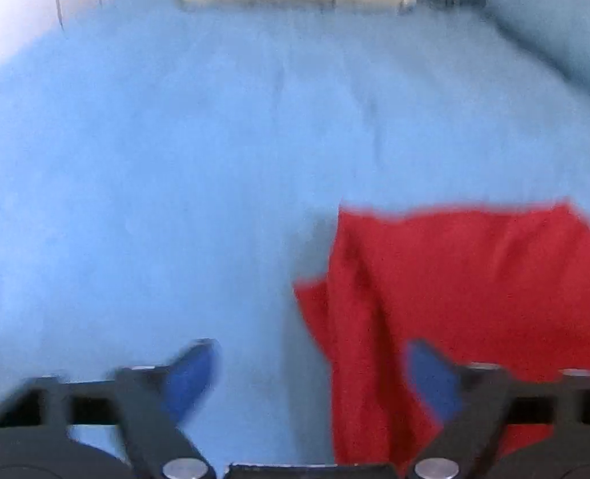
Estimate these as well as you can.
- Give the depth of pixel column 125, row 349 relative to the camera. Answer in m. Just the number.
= 0.226
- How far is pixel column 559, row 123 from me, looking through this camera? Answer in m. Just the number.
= 0.502
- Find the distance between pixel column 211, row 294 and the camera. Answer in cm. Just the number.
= 26.2
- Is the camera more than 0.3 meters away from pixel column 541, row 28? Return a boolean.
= True
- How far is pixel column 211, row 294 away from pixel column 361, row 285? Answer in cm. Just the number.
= 9.4
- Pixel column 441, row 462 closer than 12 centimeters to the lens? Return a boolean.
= True
